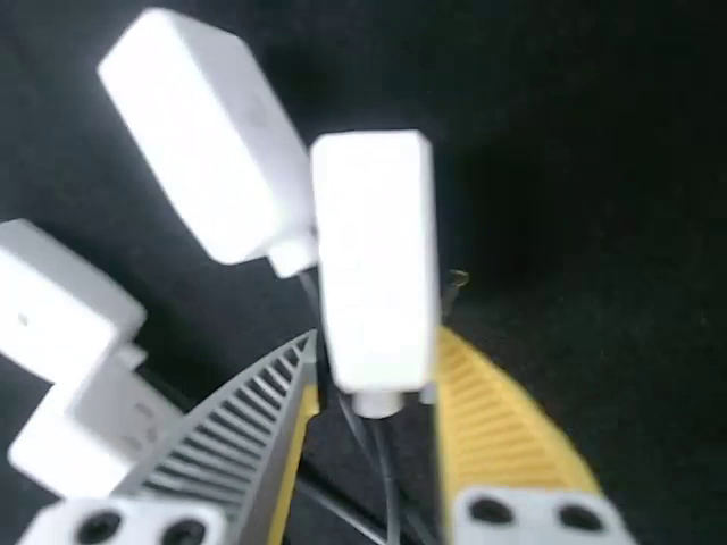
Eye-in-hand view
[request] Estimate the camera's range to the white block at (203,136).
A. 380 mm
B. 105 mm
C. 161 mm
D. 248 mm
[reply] B
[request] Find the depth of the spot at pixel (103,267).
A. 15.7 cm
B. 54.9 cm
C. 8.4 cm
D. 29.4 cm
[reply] A
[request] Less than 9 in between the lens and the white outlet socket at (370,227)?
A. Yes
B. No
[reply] A
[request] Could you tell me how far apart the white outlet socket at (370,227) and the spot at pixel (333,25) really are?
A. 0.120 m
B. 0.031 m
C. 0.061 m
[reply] C
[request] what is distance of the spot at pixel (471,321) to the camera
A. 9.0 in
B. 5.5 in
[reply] B
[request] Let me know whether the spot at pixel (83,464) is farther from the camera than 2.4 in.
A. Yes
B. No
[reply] A
